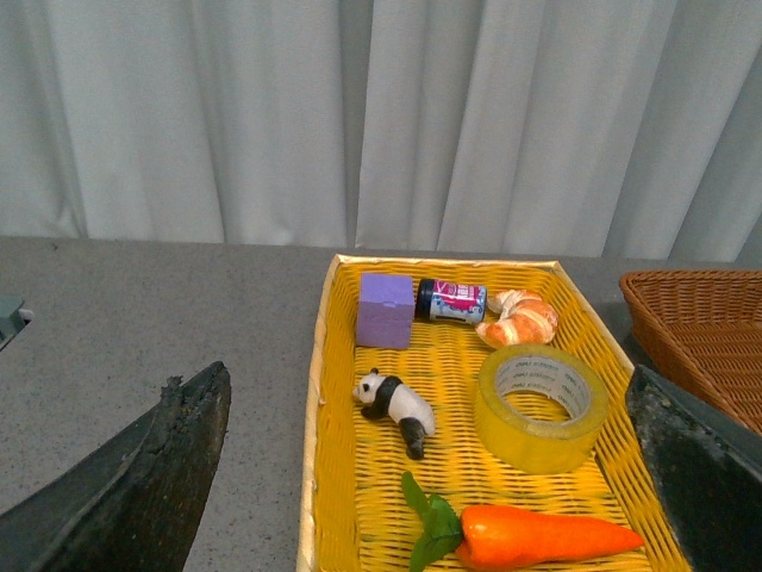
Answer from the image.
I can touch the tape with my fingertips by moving 117 mm to the right, 221 mm down and 188 mm forward.
